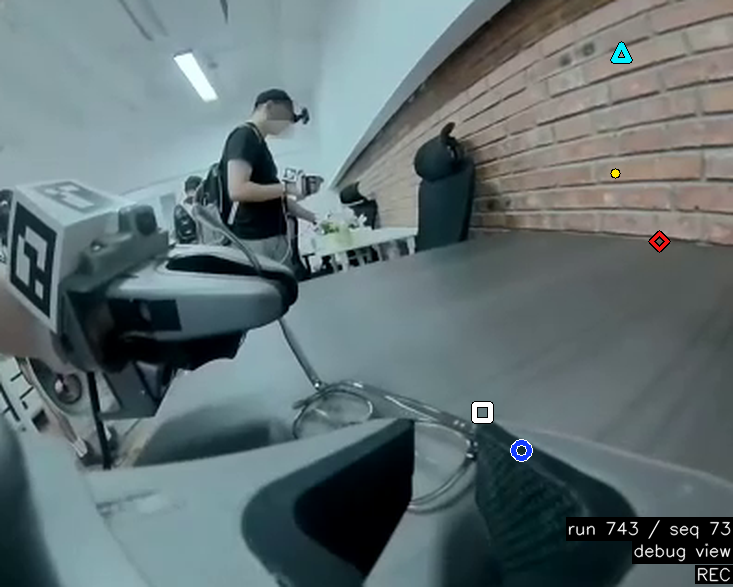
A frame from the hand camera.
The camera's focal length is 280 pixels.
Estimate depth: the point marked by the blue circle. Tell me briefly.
Depth: 7.2 centimetres.

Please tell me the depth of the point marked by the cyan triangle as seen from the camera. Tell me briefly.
Approximately 29.6 centimetres.

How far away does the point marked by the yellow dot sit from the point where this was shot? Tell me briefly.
Approximately 41.7 centimetres.

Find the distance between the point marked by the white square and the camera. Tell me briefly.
Close to 15.9 centimetres.

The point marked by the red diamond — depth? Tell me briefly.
Roughly 34.4 centimetres.

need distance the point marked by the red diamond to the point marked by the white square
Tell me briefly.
approx 55.3 centimetres

